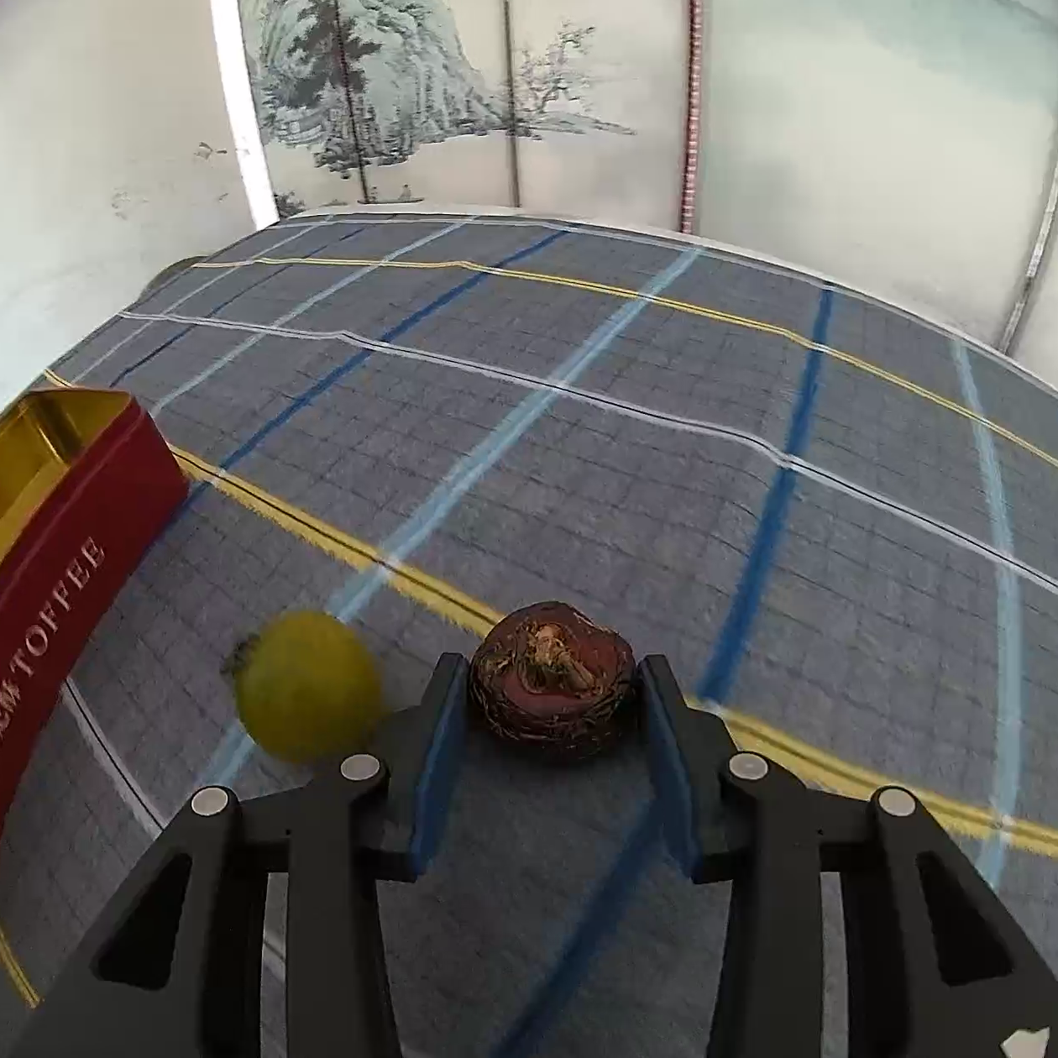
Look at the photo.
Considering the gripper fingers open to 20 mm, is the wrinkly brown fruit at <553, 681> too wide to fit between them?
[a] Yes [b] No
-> a
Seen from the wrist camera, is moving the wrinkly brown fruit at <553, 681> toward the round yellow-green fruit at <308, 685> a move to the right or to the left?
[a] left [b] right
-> a
